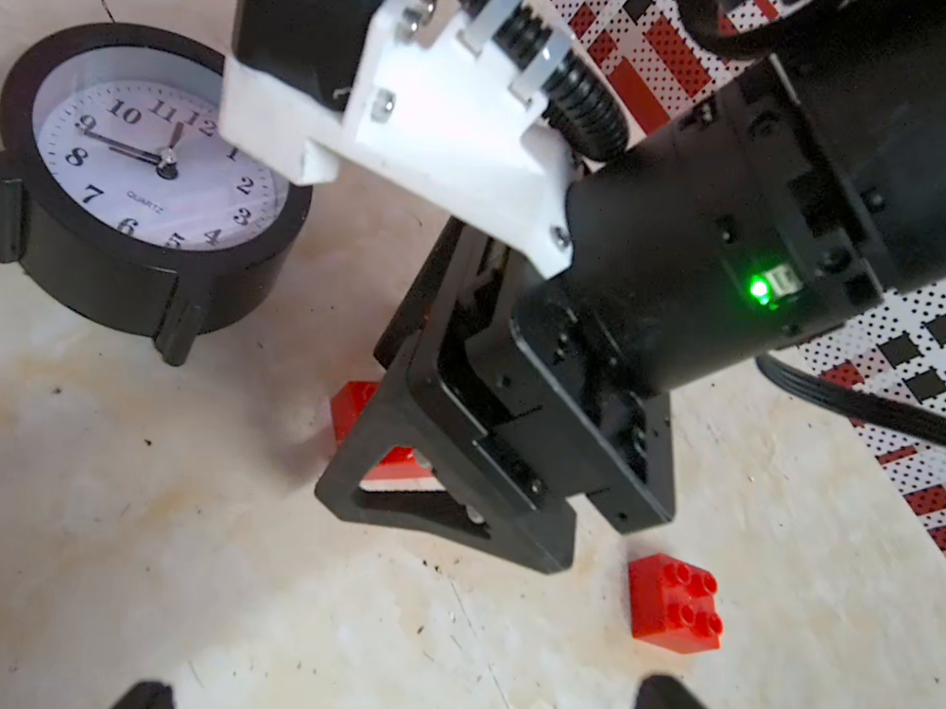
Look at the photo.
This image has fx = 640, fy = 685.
Question: depth from camera for the small red brick
(in millimetres) Leave out the unit.
Answer: 270

Question: Width across the small red brick, please. (in millimetres) Leave out the unit.
Answer: 37

